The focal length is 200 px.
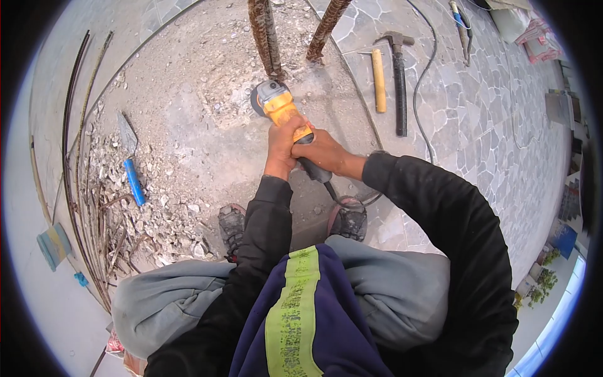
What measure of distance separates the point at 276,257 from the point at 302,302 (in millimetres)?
168

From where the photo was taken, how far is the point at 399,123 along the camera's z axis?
44.8 centimetres

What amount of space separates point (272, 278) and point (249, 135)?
36.8cm

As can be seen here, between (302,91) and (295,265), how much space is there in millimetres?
404

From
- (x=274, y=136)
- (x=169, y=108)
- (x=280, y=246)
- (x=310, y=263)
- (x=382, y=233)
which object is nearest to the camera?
(x=310, y=263)

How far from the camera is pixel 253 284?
10.76 inches

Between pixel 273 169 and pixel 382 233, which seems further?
pixel 382 233

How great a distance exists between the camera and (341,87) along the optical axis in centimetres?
44.6

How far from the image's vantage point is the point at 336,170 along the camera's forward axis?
0.362m

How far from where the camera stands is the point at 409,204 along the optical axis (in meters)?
0.276

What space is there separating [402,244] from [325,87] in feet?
1.835

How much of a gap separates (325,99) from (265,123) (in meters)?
0.168

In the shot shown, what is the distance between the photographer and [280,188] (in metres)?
0.368

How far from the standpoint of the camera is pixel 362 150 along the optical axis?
1.651ft

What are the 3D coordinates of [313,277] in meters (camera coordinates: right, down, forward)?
(0.017, 0.115, 0.236)

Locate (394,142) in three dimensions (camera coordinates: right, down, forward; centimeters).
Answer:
(25.9, -12.8, 47.5)

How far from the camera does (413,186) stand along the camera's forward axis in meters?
0.261

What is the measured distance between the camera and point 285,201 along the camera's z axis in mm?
377

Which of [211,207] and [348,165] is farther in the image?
[211,207]

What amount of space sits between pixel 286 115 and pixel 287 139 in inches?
2.19

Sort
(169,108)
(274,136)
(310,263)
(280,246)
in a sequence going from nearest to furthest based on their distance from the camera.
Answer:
(310,263) < (280,246) < (274,136) < (169,108)

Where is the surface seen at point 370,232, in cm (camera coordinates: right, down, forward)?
(21.6, 13.1, 55.7)

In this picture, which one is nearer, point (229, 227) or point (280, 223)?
point (280, 223)
